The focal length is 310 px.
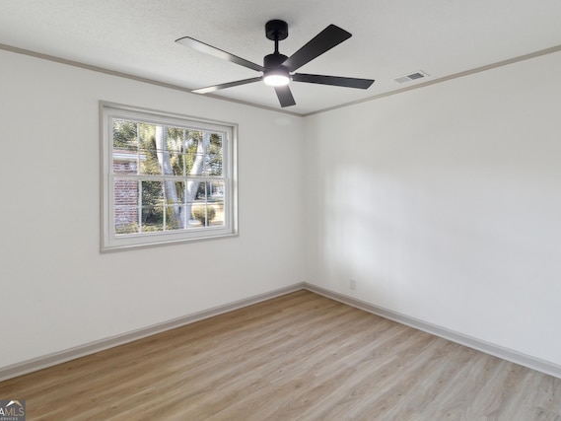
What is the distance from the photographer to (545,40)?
2.34 m

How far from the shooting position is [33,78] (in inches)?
98.2

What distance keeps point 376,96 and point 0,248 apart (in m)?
3.85

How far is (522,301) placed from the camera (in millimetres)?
2667

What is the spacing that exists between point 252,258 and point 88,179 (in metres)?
2.07

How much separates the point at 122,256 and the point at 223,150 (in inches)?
65.9

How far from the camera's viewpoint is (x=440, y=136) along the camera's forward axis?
314cm

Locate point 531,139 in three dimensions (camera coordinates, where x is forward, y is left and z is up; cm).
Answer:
(260, -208, 59)

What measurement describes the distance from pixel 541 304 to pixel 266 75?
283 cm

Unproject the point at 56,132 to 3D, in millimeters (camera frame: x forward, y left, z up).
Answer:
(2608, 1886, 656)

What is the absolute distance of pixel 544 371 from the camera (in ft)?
8.38

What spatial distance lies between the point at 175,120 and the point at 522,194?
3386 millimetres

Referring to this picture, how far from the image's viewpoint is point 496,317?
2.80 metres

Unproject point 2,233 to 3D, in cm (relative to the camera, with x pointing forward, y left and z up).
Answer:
(238, 215, -17)

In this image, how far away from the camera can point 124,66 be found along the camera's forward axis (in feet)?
9.07

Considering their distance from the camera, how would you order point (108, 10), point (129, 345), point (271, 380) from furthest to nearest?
point (129, 345) > point (271, 380) > point (108, 10)

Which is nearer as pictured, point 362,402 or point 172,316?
point 362,402

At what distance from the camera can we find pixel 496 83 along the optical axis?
2.76 meters

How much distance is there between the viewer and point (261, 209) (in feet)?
13.6

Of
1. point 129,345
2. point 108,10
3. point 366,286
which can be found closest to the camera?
point 108,10

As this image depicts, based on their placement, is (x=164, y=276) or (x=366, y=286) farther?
(x=366, y=286)

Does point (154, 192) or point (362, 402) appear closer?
point (362, 402)

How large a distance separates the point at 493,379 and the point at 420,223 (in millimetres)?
1473
